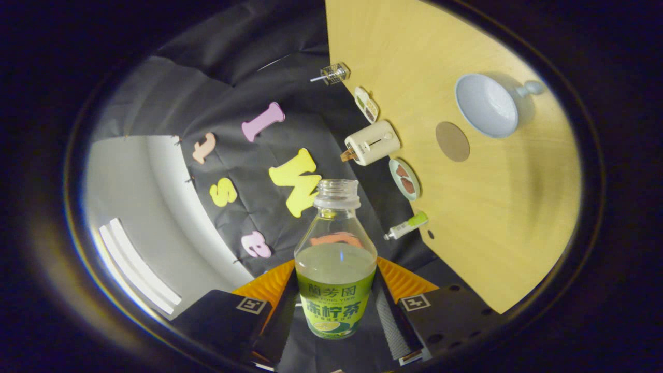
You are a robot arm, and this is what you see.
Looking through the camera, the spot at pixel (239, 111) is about 82.1 centimeters away.
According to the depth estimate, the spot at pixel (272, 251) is 108.0 centimeters from the camera.
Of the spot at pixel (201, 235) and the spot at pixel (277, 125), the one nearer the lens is the spot at pixel (277, 125).
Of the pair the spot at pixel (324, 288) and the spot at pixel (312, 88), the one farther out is the spot at pixel (312, 88).
